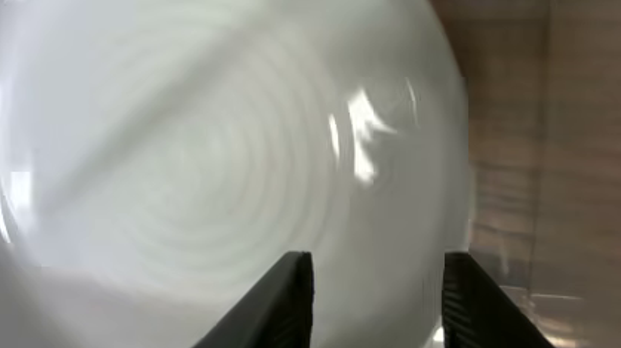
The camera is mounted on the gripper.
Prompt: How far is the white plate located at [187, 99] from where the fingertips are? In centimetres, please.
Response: 10.2

